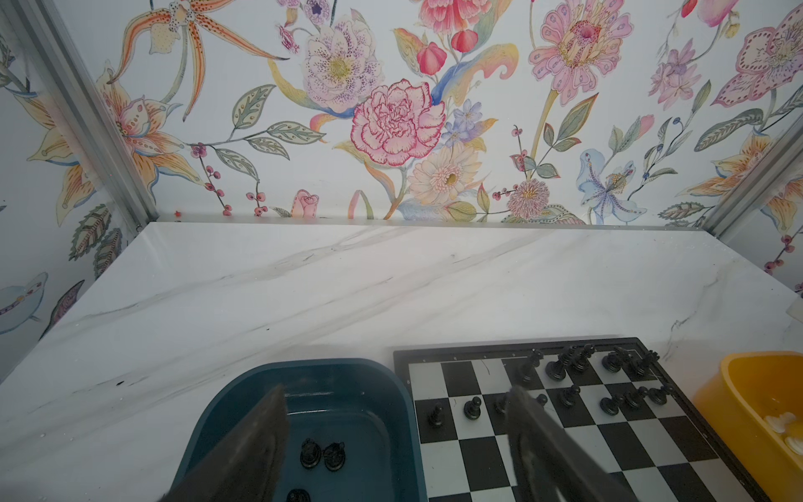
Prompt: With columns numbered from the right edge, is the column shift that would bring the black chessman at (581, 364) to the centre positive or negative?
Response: positive

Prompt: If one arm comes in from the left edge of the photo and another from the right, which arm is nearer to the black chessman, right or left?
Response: right

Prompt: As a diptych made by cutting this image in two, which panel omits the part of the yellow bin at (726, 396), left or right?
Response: left

